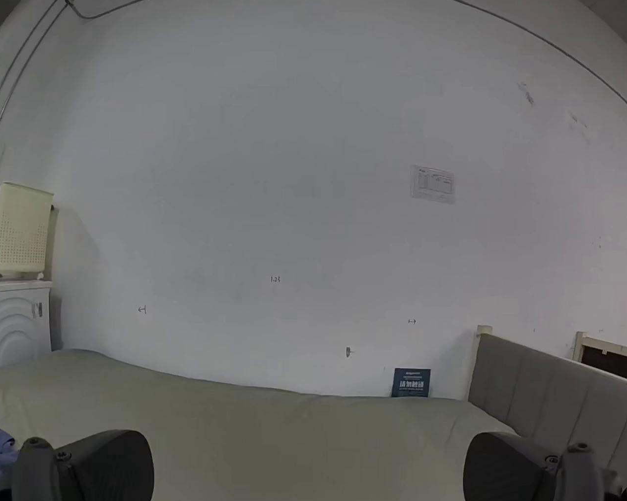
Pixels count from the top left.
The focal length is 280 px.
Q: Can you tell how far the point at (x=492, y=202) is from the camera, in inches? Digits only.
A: 48.0
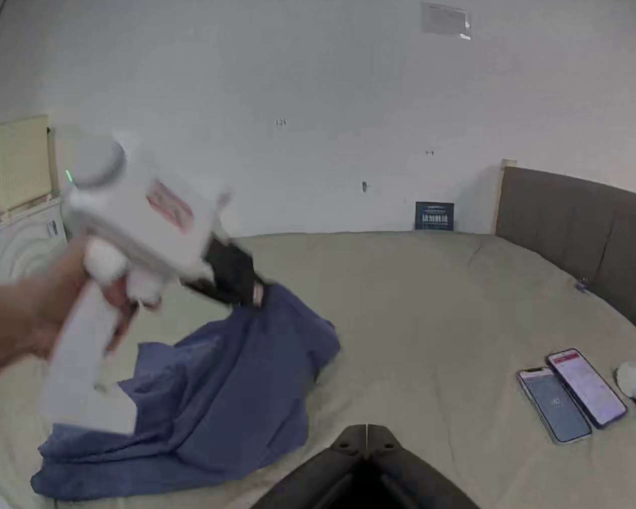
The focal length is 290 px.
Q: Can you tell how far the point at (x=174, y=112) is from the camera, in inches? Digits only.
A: 43.7
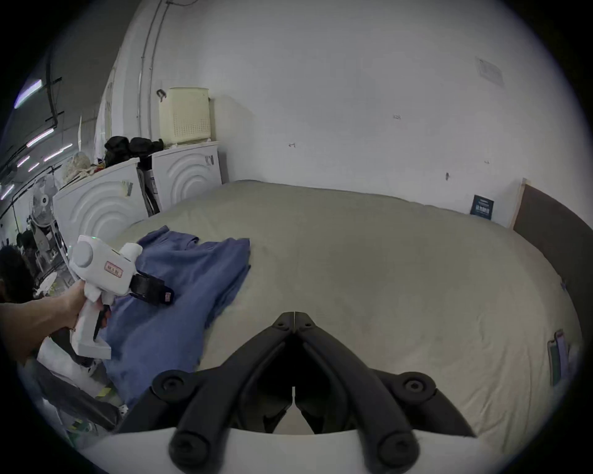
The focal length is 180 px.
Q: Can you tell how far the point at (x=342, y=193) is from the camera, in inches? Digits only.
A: 34.8
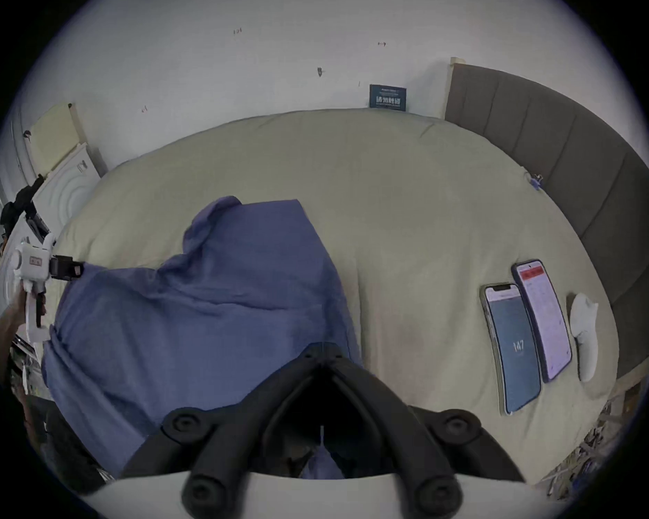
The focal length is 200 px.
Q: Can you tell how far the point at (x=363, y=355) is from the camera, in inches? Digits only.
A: 5.8
